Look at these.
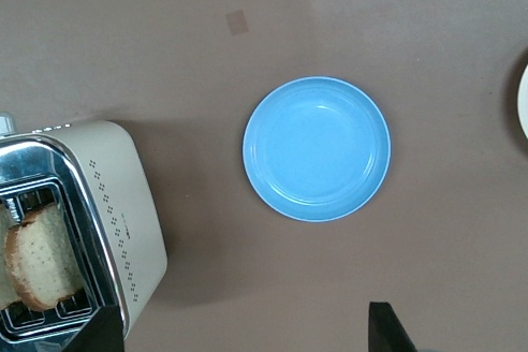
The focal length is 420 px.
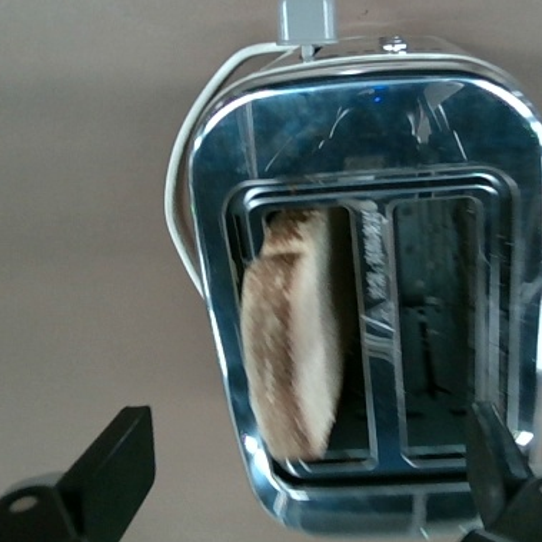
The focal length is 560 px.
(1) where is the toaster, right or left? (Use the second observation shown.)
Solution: right
